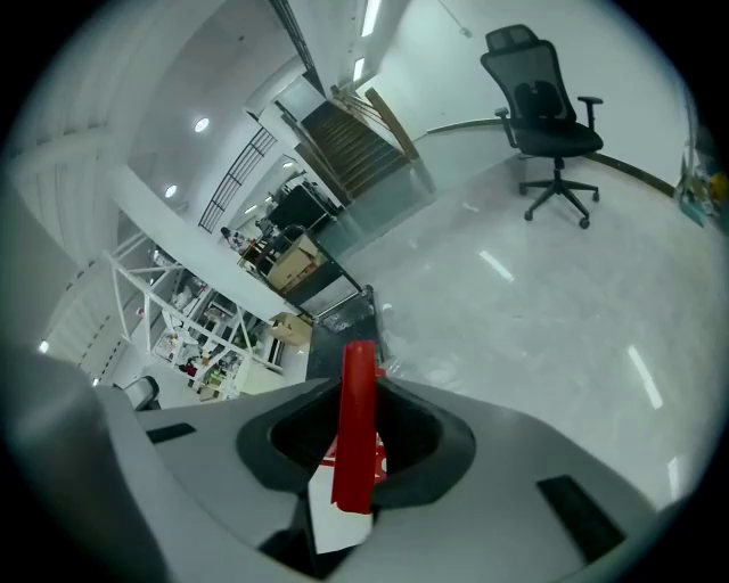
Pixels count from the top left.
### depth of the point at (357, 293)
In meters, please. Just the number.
1.283

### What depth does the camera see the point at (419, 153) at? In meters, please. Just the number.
2.394

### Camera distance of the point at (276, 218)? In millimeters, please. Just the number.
2479

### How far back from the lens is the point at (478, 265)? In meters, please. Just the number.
0.942

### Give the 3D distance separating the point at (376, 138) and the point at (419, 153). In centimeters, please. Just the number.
101.9

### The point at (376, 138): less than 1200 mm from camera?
no

